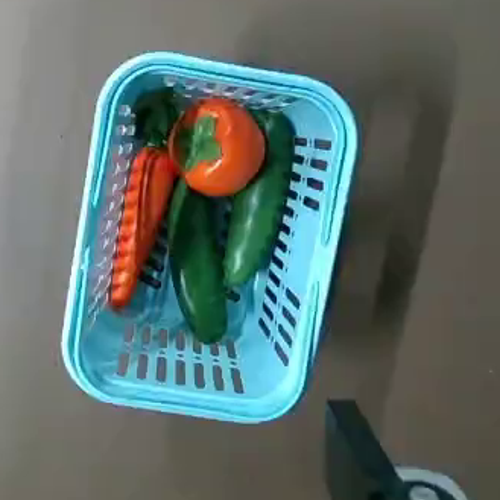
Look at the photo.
how far is the hand from the carrot @ 152,169 at the finger tips
In cm, please.
Answer: 40.7cm
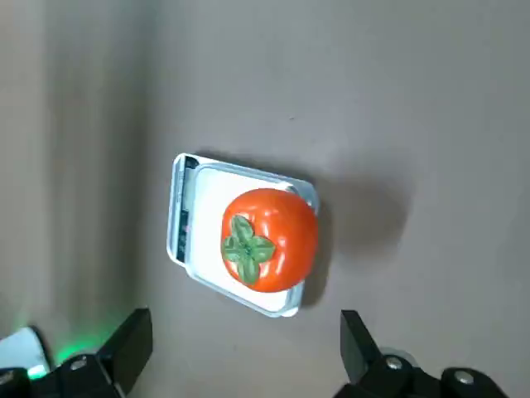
how far is the hand from the tomato at the finger tips
In cm, please.
Answer: 9.1cm
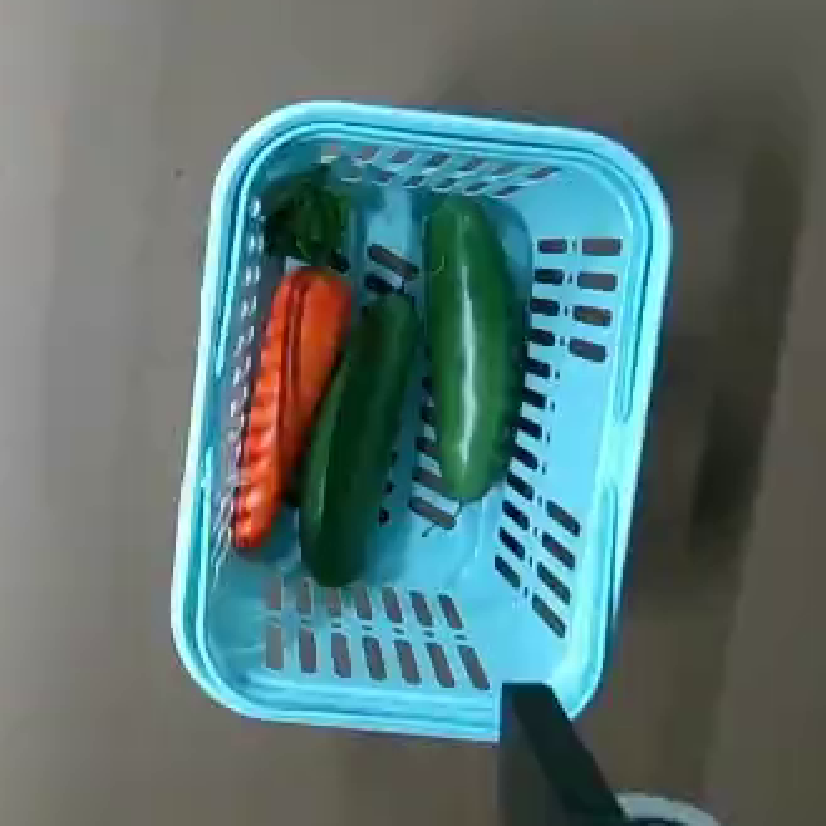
how far is the hand from the basket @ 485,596 at the finger tips
In cm, please.
Answer: 42.6cm
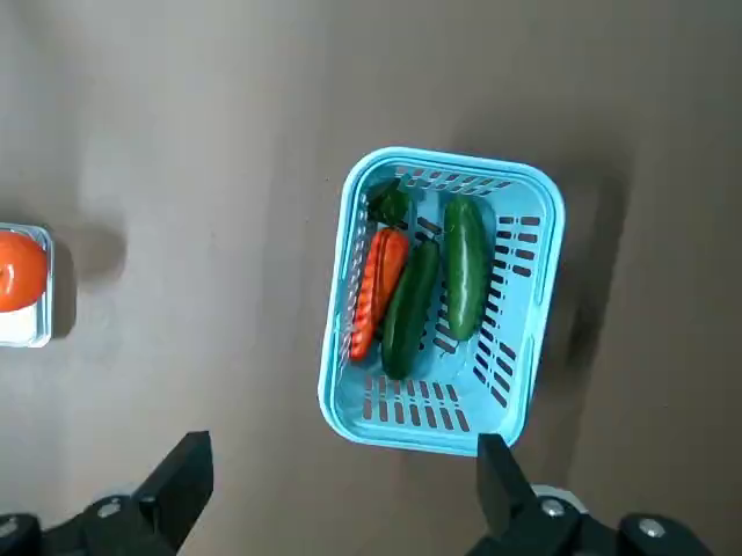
how far is the hand from the basket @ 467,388 at the finger tips
In cm, please.
Answer: 40.3cm
